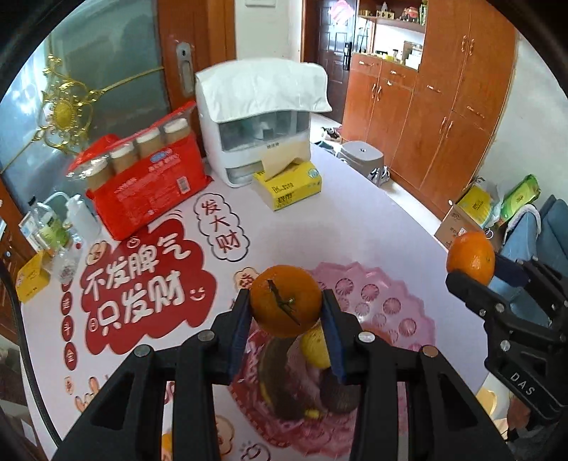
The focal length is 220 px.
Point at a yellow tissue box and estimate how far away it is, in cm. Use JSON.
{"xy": [289, 184], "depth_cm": 45.7}
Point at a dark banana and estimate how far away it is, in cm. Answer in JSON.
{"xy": [280, 383], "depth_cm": 21.3}
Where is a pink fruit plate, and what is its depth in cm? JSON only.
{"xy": [387, 305], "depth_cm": 30.0}
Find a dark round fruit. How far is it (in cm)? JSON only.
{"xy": [339, 394], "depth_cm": 21.4}
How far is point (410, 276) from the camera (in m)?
0.377
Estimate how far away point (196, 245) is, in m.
0.419
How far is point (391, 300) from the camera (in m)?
0.298
